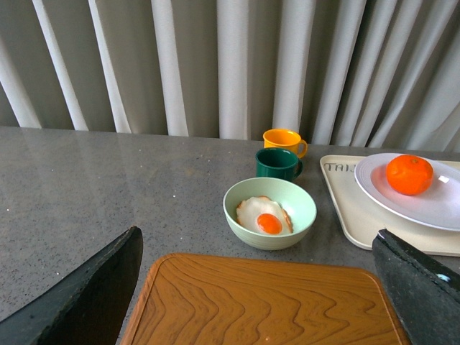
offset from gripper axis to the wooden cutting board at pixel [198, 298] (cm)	left by 4.4 and down by 21.8
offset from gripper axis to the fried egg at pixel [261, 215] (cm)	right by 4.0 and down by 19.8
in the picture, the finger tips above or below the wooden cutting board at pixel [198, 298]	above
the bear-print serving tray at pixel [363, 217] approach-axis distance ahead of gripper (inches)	11.7
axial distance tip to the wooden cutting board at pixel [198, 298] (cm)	13.8
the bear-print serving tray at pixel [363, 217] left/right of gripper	right
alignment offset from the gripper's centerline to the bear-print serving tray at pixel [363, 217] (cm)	right by 21.3 and down by 22.5
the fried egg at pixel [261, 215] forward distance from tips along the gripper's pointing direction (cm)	27.0
